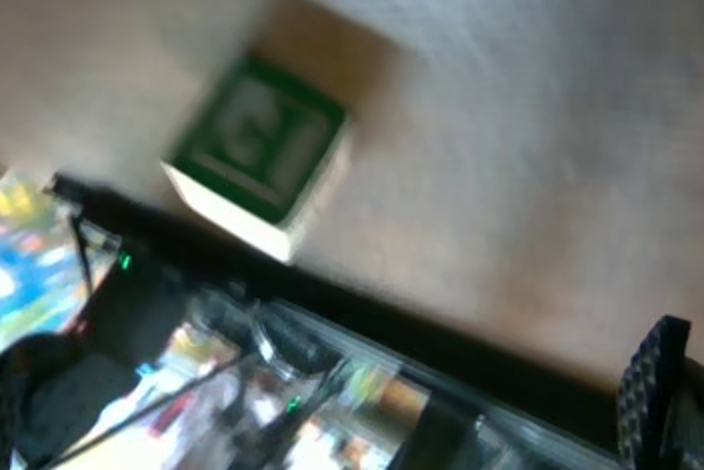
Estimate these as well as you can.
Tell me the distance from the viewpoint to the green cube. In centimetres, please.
12.9

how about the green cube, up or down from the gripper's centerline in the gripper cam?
up

